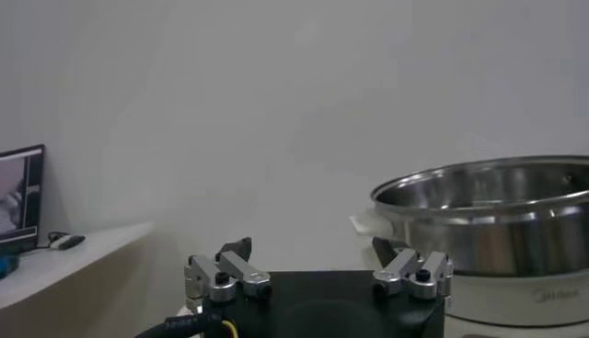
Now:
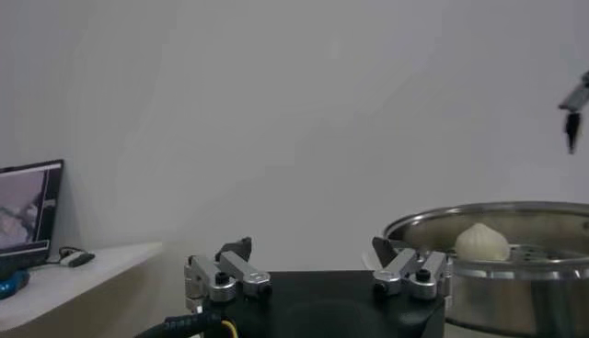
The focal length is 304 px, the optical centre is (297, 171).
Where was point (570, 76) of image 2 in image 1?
[551, 33]
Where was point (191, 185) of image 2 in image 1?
[178, 164]
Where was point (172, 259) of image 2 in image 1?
[163, 239]
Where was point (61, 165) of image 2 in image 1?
[41, 151]
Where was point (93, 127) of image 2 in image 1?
[71, 109]
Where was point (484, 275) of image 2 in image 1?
[466, 222]
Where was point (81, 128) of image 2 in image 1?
[58, 110]
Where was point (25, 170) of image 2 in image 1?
[3, 157]
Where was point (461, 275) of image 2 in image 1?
[445, 224]
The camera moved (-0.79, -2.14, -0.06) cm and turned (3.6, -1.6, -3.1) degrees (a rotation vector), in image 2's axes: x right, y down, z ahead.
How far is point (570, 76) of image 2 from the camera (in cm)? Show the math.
Match in image 1: (551, 33)
Lens distortion: small
Corrected for the turn = (551, 33) rotated by (-3.6, 1.6, 3.1) degrees = (566, 66)
Disparity in y = 66 - 76 = -10 px
Pixels from centre = 66 - 171 = -105 px
Depth = (focal length * move down - pixels from centre * move ahead) / disparity = (304 * (-2.14) - (-105) * (-0.06)) / (-10) = (-650.56 - 6.3) / (-10) = -656.86 / (-10) = 65.7 cm
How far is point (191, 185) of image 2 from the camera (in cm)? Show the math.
Match in image 1: (178, 164)
Lens distortion: small
Corrected for the turn = (178, 164) rotated by (-3.6, 1.6, 3.1) degrees = (188, 177)
Disparity in y = 177 - 185 = -8 px, too small to triangulate
Depth: about 70.6 cm
